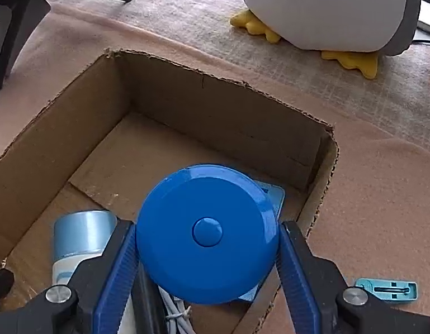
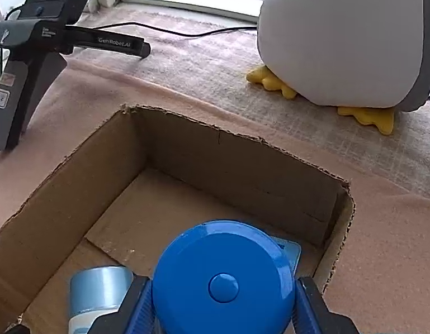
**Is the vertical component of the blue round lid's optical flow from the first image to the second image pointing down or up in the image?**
down

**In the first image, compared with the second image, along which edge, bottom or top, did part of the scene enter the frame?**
bottom

